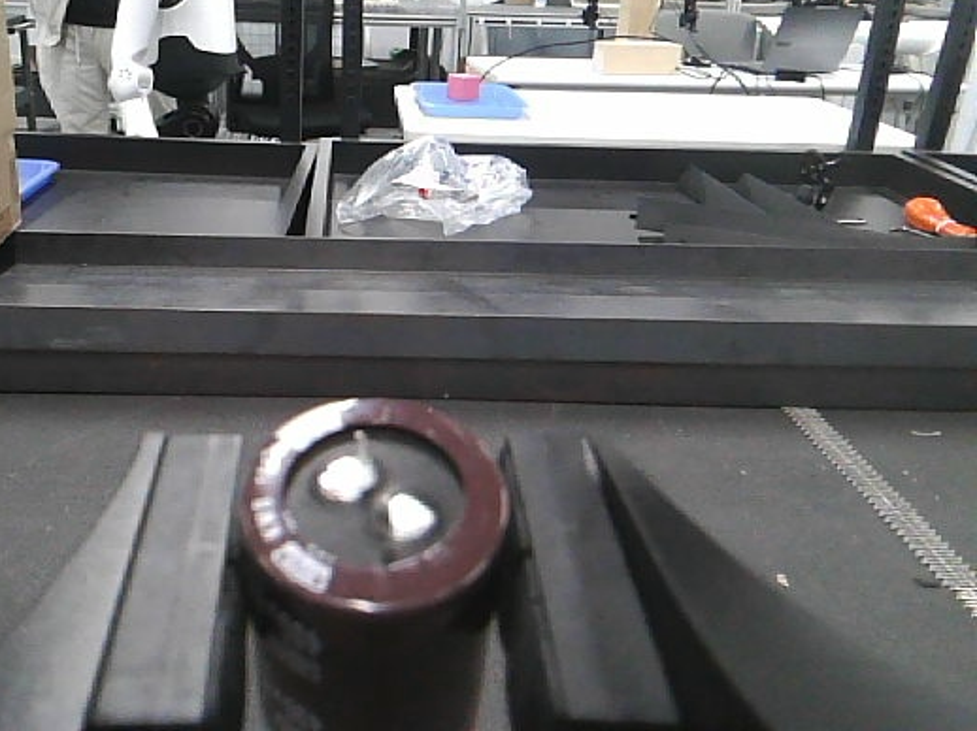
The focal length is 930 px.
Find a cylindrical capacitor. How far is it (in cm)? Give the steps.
Position in the image: (376, 503)
Endpoints: (246, 565), (493, 565)
Size in the image = 493 - 246 = 247 px
Physical size ≈ 2.3 cm
Distance = focal length × physical size / size in the image = 930 × 2.3 / 247 = 8.7 cm
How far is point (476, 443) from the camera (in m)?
0.100
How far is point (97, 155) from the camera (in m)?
1.690
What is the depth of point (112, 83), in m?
2.008
